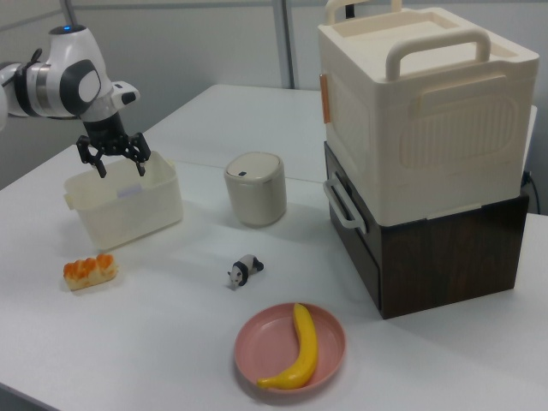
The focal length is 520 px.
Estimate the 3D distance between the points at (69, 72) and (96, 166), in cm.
30.3
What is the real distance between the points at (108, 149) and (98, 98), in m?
0.143
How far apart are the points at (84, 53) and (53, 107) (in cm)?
12.0
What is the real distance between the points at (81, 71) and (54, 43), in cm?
7.4
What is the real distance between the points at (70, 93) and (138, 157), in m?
0.262
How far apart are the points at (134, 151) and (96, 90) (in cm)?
21.2
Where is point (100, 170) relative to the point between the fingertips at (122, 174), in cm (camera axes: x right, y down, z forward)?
-4.6, -0.7, -1.6
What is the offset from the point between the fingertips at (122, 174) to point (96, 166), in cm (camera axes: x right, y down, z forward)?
-5.4, -1.6, -2.0
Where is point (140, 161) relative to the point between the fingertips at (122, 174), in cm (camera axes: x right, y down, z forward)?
5.1, -2.6, -3.8
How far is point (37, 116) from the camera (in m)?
0.959
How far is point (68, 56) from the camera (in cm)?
93.2
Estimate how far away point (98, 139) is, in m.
1.088
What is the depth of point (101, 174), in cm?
118.7
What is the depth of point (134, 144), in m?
1.125
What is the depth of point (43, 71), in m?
0.915
